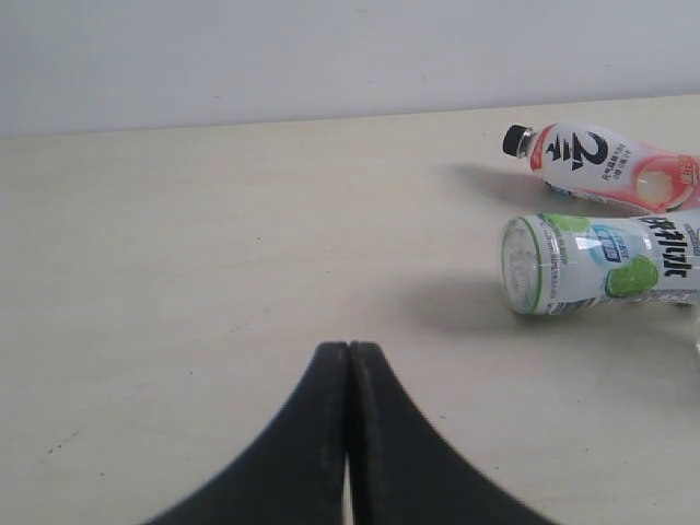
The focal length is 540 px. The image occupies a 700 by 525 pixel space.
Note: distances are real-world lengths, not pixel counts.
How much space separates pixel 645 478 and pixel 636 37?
59.8 cm

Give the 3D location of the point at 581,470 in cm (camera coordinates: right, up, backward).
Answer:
(12.3, -12.4, -28.8)

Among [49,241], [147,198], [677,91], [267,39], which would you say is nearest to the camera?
[49,241]

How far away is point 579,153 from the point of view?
0.480 metres

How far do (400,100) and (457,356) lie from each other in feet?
1.363

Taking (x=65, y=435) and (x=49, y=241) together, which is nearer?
(x=65, y=435)

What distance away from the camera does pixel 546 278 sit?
315 millimetres

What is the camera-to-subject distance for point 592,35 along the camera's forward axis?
2.235 feet

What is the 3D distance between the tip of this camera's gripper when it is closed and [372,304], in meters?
0.274

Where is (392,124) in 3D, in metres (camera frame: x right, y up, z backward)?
(0.053, 0.139, -0.658)

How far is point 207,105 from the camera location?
63.8cm

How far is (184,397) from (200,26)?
41.9 cm

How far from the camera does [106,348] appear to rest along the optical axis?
357 millimetres

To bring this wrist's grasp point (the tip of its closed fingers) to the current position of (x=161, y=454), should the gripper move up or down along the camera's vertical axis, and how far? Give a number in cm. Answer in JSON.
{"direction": "down", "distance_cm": 8.6}

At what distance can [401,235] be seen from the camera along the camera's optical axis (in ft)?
1.522

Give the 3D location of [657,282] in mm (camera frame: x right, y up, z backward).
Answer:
(183, -26, -322)

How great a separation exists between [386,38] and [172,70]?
0.812ft

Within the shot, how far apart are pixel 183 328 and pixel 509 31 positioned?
0.523 m

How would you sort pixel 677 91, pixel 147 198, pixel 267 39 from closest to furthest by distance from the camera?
pixel 147 198 < pixel 267 39 < pixel 677 91

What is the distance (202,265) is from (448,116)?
0.389 meters

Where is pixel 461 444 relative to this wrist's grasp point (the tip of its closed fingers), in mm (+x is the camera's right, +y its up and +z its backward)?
(60, -83, -180)

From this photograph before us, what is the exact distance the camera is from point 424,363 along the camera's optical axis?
13.64 inches

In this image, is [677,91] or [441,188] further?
[677,91]

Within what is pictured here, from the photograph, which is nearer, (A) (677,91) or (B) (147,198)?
(B) (147,198)

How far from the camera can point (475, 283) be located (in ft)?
1.354

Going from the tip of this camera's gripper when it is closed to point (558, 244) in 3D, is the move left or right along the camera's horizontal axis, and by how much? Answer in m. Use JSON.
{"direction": "right", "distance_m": 0.122}

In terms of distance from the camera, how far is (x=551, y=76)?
27.75 inches
